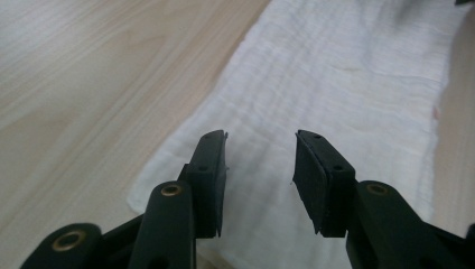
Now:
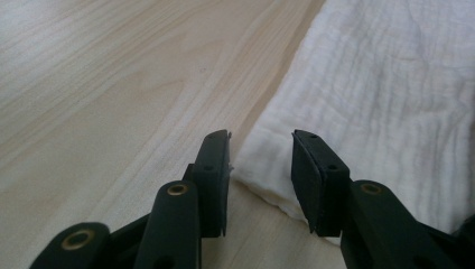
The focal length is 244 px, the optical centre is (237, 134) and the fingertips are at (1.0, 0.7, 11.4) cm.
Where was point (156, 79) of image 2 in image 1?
[142, 35]
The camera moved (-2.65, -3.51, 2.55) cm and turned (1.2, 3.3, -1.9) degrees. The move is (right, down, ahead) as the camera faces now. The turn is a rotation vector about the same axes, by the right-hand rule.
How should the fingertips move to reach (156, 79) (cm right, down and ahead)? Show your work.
Match in image 1: (142, 35)
Lens distortion: small
Corrected for the turn = (142, 35) rotated by (-1.2, -3.3, 1.9) degrees = (130, 35)
Shift in y = 35 - 79 = -44 px
Pixels from centre = 35 - 134 = -99 px
Depth = (focal length * move down - pixels from centre * move ahead) / shift = (244 * (-3.51) - (-99) * 2.55) / (-44) = (-856.44 - (-252.45)) / (-44) = -603.99 / (-44) = 13.7 cm
Right of the camera = (x - centre x) * depth / focal length = (156 - 237) * 13.7 / 244 = -4.5 cm
Down from the camera = (y - centre y) * depth / focal length = (79 - 134) * 13.7 / 244 = -3.1 cm
From the fingertips = (right, down, depth) - fingertips = (-4.5, -3.1, 13.7) - (1.0, 0.7, 11.4) = (-5.5, -3.8, 2.3) cm
Between the fingers? no
